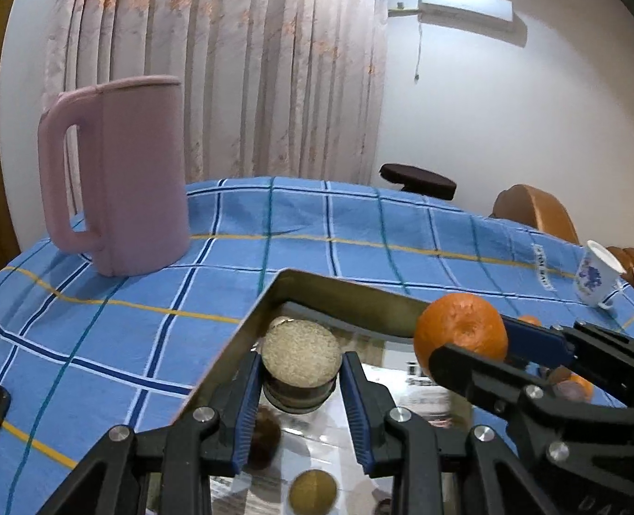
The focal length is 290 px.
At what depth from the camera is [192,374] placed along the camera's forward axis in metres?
0.174

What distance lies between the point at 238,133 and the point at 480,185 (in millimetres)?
2107

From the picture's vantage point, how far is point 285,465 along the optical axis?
0.128 metres

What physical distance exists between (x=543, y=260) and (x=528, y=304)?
155 mm

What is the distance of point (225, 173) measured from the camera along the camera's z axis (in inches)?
46.03

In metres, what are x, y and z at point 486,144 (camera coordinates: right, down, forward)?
(1.479, -1.014, 2.050)

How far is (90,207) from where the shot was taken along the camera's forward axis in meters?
0.224

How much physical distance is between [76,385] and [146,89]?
26.1cm

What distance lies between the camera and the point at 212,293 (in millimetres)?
257

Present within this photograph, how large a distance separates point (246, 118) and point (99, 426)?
127.1cm

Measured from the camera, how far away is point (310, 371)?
0.342ft

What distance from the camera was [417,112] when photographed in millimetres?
2235

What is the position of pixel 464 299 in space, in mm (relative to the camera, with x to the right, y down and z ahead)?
(68, 18, 119)

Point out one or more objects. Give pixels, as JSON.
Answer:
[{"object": "metal tray", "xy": [250, 333]}]

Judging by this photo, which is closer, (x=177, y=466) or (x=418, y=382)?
(x=177, y=466)

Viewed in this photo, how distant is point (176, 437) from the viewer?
5.8 cm

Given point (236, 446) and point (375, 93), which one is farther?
point (375, 93)

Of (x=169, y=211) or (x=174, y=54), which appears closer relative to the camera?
(x=169, y=211)
